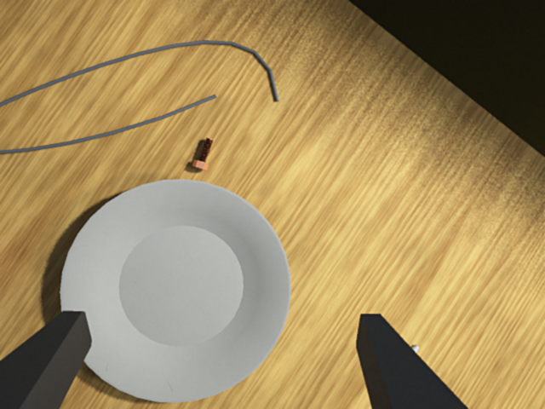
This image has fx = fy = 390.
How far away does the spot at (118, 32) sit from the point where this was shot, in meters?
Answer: 0.364
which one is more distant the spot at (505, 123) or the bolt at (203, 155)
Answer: spot at (505, 123)
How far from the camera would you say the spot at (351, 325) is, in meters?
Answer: 0.407
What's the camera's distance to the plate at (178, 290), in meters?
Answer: 0.377
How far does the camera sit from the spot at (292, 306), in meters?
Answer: 0.398
